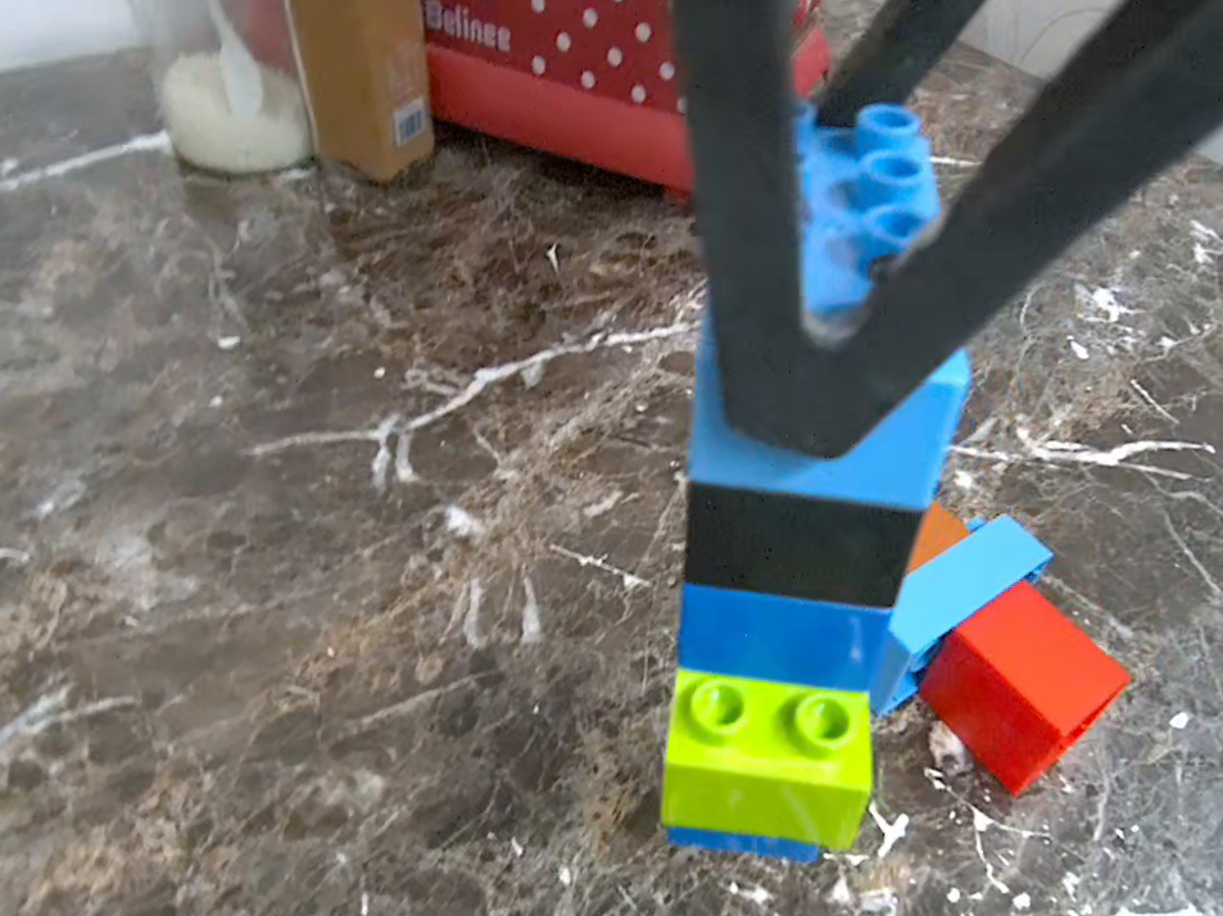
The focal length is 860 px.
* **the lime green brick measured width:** 0.03 m.
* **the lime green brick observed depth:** 0.13 m.
